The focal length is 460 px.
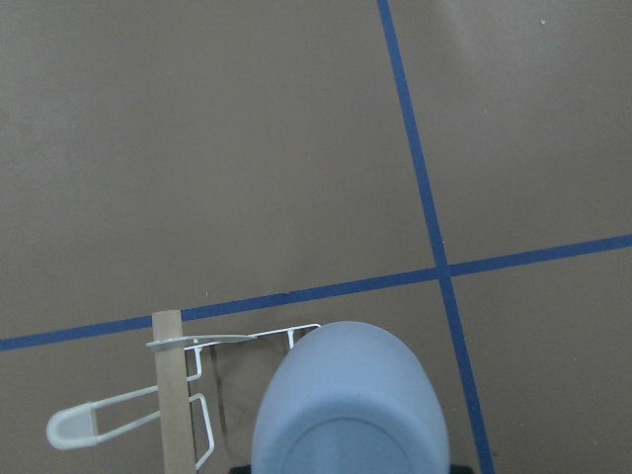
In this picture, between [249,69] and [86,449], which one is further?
[249,69]

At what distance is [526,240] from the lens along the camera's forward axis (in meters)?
0.387

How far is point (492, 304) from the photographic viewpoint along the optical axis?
379 mm

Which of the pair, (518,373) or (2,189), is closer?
(518,373)

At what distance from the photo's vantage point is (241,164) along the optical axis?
0.425 meters

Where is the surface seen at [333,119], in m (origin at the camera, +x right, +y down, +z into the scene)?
(0.016, -0.110, 0.425)

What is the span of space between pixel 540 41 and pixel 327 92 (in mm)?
202

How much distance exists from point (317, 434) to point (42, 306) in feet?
1.224

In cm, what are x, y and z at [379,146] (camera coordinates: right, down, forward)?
(5.8, -8.4, 41.6)

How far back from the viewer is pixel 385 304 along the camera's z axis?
0.387 metres

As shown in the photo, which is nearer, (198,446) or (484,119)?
(198,446)

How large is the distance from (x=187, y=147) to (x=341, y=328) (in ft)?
1.011

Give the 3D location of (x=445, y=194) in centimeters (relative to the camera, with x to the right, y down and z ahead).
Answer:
(11.4, -3.9, 40.1)

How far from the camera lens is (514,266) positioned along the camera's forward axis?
383 mm

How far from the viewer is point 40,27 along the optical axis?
0.477 metres

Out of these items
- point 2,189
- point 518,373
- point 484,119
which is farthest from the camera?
point 2,189

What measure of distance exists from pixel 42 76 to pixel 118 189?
15.4 cm

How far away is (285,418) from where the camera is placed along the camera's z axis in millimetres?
139

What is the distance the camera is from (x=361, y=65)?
43.4 centimetres

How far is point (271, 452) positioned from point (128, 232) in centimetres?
33.2

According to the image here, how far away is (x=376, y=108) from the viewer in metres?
0.424

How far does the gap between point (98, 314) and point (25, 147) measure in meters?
0.187

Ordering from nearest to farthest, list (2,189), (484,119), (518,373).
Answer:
(518,373)
(484,119)
(2,189)
